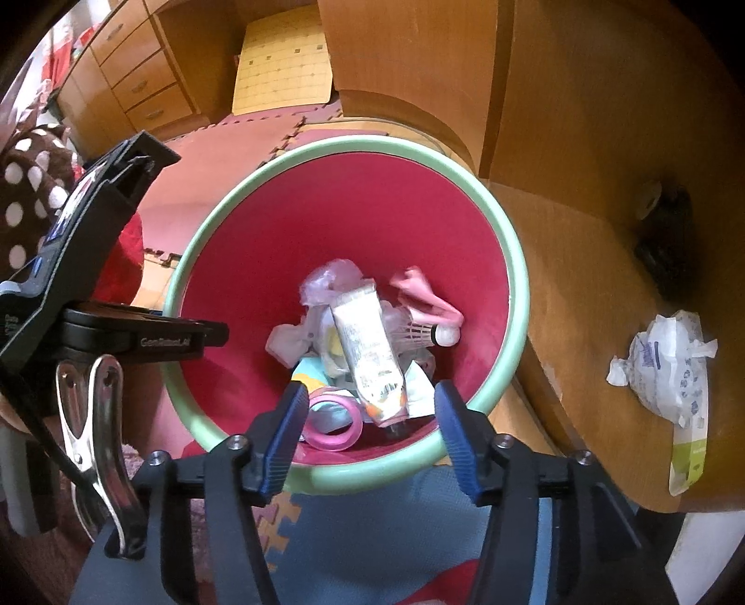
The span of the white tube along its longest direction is 10.4 cm.
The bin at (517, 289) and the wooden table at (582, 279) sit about 21.8 cm from each other.
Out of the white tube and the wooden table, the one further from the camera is the wooden table.
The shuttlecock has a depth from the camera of 24.3 cm.
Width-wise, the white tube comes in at 3.4 cm.
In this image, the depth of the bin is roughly 14.6 cm.
